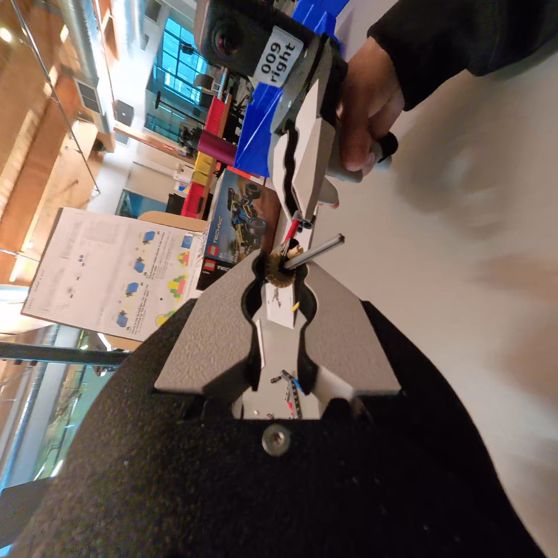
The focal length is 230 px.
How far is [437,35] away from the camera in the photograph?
7.24 inches

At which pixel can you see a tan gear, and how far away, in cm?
(279, 271), 13.1 cm

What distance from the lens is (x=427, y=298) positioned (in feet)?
0.688

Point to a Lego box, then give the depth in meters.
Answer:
(238, 229), 0.496 meters

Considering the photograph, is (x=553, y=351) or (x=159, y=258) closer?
(x=553, y=351)

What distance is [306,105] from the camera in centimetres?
17.2

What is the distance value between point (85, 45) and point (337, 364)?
5664 millimetres

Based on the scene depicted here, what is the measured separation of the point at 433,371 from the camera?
0.225ft

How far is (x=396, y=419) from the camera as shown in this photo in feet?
0.188

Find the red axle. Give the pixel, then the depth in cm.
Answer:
[290, 231], 15.0 cm

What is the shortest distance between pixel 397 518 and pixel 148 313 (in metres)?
0.612

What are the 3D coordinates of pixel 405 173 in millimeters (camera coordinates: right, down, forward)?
(142, -119, 263)

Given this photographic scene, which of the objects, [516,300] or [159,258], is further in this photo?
[159,258]

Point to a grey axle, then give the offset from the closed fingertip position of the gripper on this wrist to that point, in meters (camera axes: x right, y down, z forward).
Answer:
[315,250], offset (0.017, 0.001, -0.044)

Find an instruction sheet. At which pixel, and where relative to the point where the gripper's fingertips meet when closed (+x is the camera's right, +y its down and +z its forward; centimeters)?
(114, 271), offset (-40.0, -0.3, 41.8)

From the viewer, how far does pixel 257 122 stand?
68.3cm

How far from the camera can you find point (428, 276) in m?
0.213

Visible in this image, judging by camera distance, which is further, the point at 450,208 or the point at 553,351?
the point at 450,208

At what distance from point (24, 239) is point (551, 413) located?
618.1 cm

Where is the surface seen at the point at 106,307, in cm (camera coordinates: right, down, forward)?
(-41.1, 6.9, 55.6)

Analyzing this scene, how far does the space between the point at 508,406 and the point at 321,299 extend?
0.515ft

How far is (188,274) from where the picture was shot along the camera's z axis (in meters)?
0.569
